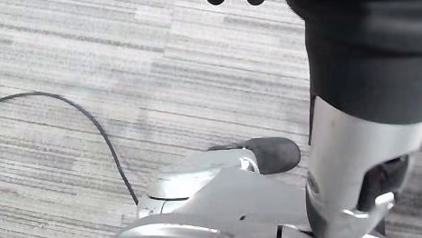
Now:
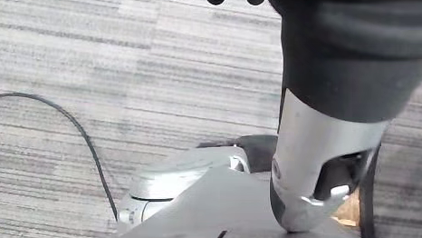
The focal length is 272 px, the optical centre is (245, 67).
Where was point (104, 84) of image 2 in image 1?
[120, 85]
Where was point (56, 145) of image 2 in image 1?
[76, 142]
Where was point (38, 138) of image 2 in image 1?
[59, 135]
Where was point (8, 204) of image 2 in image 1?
[30, 197]
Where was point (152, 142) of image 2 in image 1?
[164, 141]
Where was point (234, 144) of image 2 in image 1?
[244, 147]
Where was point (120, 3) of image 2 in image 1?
[137, 9]
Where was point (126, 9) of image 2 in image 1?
[142, 15]
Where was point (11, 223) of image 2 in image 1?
[32, 214]
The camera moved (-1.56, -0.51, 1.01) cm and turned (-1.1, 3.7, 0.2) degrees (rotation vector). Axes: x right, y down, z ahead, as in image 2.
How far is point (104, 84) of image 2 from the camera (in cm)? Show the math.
In image 1: (120, 85)
Lens distortion: small
With the camera's turn undone = (120, 85) rotated by (1.1, -3.7, -0.2) degrees = (98, 81)
Parallax in x = 98 - 104 = -6 px, too small to triangulate
Depth by eye ≈ 50.0 cm
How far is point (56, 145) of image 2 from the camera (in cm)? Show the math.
In image 1: (76, 142)
Lens distortion: small
With the camera's turn undone = (76, 142) rotated by (1.1, -3.7, -0.2) degrees = (52, 140)
Parallax in y = 140 - 145 = -5 px, too small to triangulate
Depth by eye ≈ 47.0 cm
